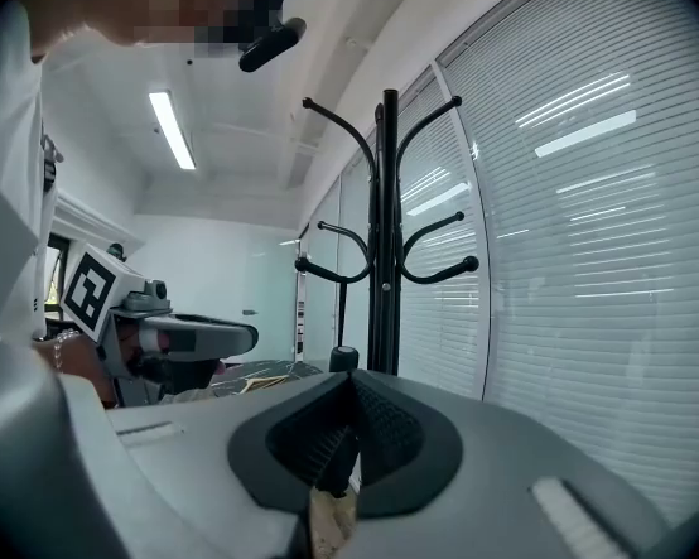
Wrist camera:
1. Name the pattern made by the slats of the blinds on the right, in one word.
Stripes
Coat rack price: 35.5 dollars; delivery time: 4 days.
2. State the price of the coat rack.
The coat rack costs 35.5 dollars.
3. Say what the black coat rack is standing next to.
The coat rack is next to a glass partition with white blinds.
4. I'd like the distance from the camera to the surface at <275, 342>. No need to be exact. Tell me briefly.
The camera is 10ft from the surface at <275, 342>.
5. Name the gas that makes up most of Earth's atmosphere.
Nitrogen
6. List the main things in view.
Coat rack, blinds, ceiling light, gripper, marker cube
